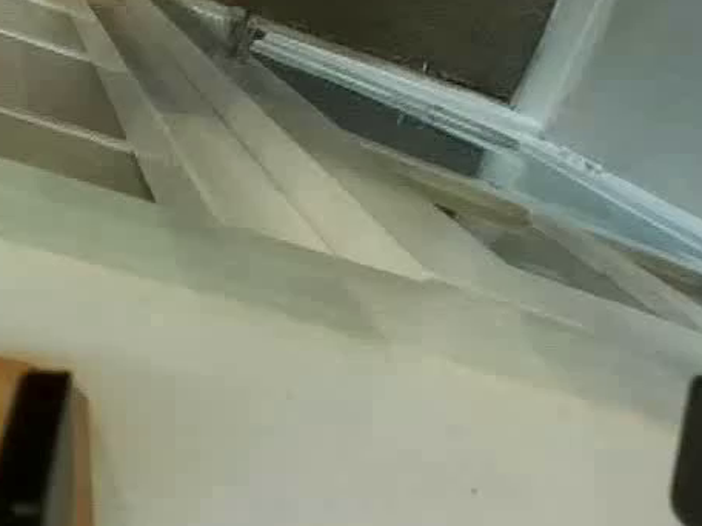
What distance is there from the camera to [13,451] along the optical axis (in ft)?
0.415

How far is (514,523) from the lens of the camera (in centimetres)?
26.9

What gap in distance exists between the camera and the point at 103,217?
0.243 meters

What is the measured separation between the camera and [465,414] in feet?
0.841

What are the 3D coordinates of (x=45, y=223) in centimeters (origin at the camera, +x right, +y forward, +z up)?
(-6.3, 22.6, 0.8)

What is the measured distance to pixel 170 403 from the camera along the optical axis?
23.4 centimetres

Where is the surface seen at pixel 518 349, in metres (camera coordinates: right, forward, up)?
(0.038, 0.274, -0.020)

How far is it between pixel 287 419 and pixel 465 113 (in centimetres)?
118.5

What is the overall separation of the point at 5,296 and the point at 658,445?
154mm

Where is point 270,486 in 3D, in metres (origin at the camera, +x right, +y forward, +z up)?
(-0.018, 0.247, -0.049)

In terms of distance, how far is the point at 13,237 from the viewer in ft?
0.702

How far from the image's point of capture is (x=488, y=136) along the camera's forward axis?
140.5cm

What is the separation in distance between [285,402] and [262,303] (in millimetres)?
22

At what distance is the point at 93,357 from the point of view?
22.5 centimetres

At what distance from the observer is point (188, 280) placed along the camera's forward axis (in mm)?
231
